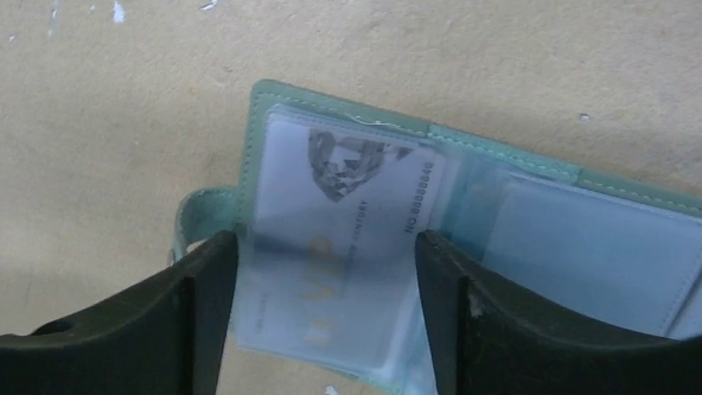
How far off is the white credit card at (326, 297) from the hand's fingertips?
25 millimetres
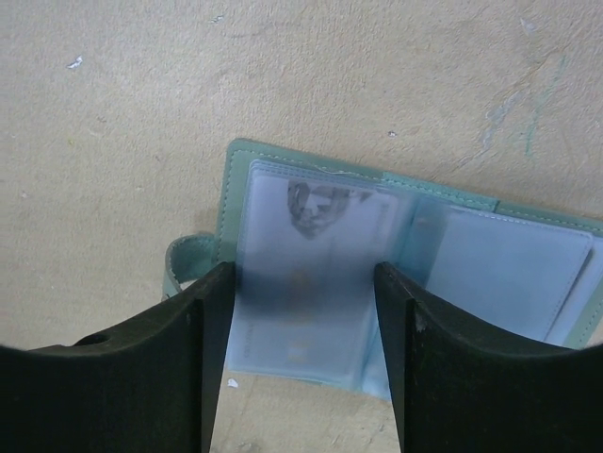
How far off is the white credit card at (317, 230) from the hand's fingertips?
19 millimetres
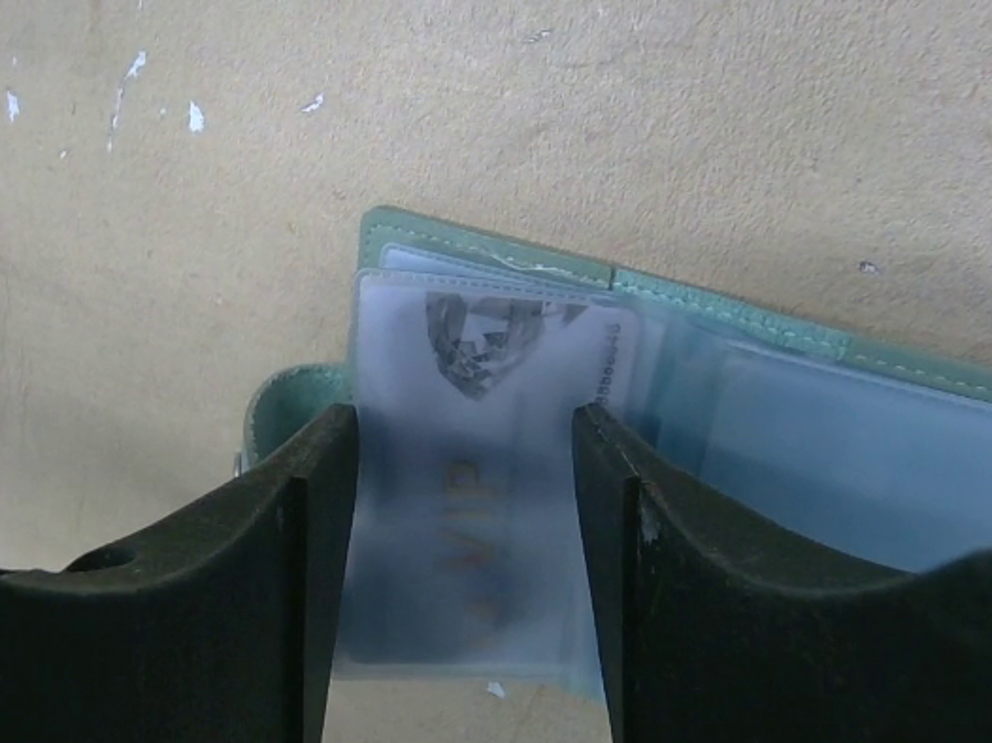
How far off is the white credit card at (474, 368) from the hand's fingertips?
11 millimetres
